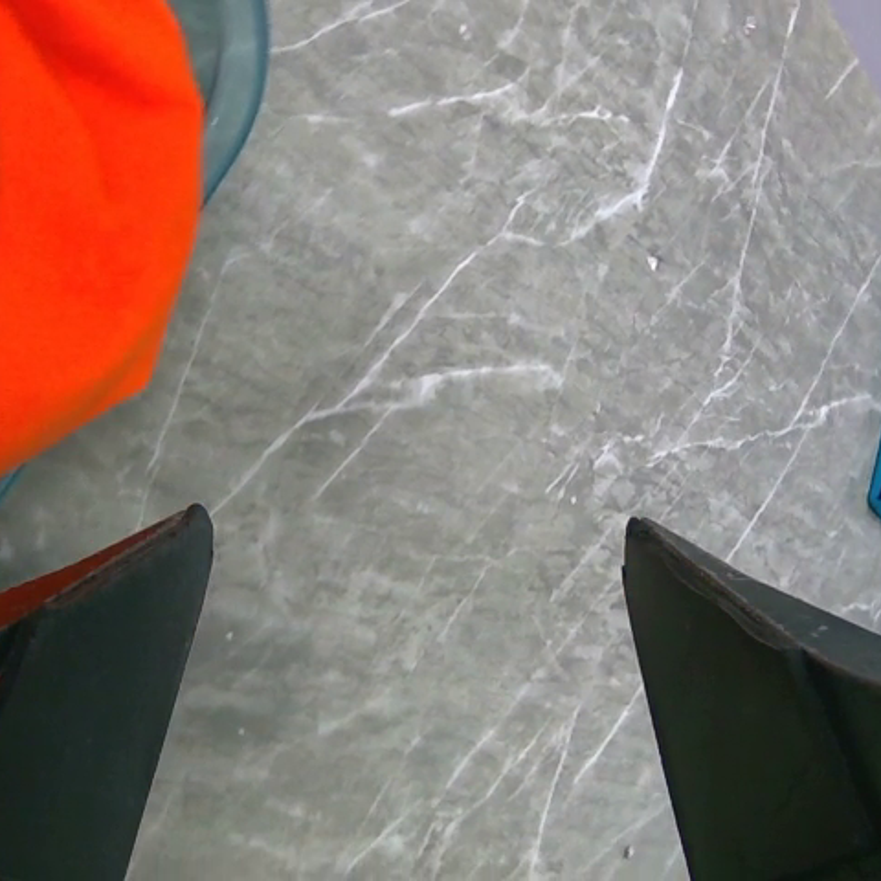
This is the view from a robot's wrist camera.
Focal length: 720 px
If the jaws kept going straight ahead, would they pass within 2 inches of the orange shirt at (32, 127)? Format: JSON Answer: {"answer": false}
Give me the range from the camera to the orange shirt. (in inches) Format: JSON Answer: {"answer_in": 6.4}
